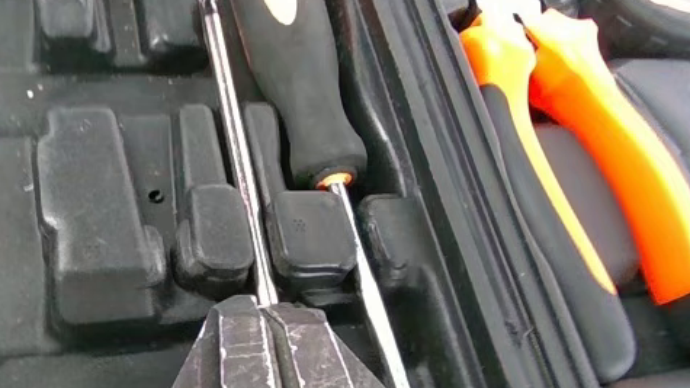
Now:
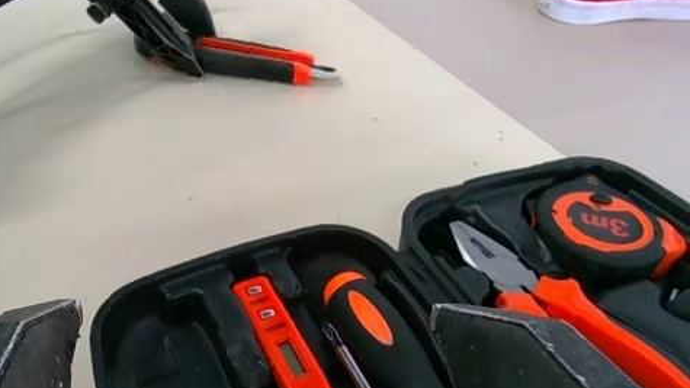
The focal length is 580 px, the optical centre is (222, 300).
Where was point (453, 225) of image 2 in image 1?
out of view
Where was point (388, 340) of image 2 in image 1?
[287, 17]
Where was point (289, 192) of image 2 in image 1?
out of view
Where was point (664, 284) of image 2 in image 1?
out of view
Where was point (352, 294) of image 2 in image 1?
out of view
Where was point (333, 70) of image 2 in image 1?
out of view
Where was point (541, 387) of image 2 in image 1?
on the gripper
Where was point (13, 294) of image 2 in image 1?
out of view
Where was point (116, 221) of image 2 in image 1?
out of view
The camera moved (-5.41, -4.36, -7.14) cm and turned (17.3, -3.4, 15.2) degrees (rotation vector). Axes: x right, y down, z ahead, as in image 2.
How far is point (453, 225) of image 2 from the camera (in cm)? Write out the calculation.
Match in image 1: out of view, so can't triangulate
Estimated depth ≈ 27.7 cm
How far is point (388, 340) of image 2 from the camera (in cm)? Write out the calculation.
Match in image 1: (287, 17)
Lens distortion: small
Without the rotation = (287, 17) rotated by (-17.3, 3.4, -15.2) degrees = (266, 198)
Parallax in y = 198 − 340 = -142 px
Pixels from centre = 198 − 300 = -102 px
Depth = (focal length × move down − pixels from centre × move ahead) / parallax = (580 × (-4.36) − (-102) × (-7.14)) / (-142) = (-2528.8 − 728.28) / (-142) = -3257.08 / (-142) = 22.9 cm
